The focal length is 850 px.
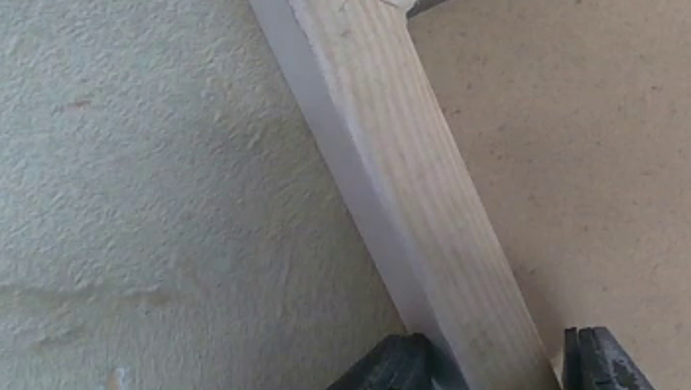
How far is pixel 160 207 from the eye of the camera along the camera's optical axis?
0.141 m

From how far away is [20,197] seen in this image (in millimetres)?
136

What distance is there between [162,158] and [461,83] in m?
0.052

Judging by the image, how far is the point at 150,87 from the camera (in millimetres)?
140

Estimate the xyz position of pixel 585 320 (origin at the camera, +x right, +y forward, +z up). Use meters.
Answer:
(0.047, 0.162, -0.025)

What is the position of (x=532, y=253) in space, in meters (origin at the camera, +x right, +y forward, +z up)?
(0.036, 0.158, -0.011)

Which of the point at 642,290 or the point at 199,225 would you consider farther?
the point at 642,290

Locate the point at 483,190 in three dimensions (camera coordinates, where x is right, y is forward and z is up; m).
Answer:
(0.026, 0.155, 0.001)

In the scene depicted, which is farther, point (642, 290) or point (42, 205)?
point (642, 290)

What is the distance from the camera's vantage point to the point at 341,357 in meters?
0.151

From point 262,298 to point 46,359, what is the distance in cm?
3.2

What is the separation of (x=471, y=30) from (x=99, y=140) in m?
0.064

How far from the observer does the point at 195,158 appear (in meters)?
0.142

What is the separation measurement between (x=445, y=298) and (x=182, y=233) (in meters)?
0.044

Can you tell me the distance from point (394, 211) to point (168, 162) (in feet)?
0.118

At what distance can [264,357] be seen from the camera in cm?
14.7

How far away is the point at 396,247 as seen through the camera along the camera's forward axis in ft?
0.472

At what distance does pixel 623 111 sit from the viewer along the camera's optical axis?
16.2cm

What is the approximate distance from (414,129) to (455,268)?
0.025 m

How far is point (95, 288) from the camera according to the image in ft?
0.458
